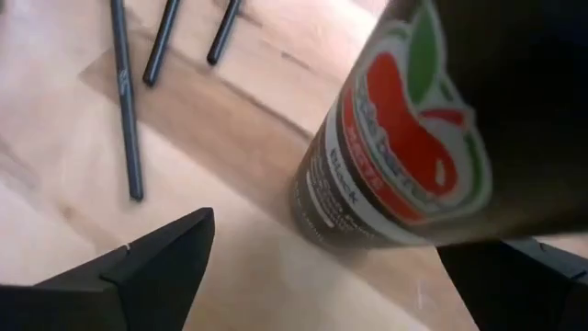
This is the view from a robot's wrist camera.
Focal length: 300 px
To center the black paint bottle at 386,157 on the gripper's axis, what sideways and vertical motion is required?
right by 0.3 inches, up by 1.4 inches

